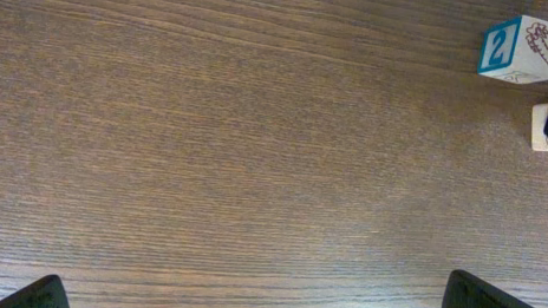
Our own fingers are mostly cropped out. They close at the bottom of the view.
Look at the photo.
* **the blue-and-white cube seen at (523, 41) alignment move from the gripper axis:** Right: 5.9 in / up: 1.5 in.
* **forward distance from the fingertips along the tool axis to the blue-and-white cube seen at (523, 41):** 6.0 in.
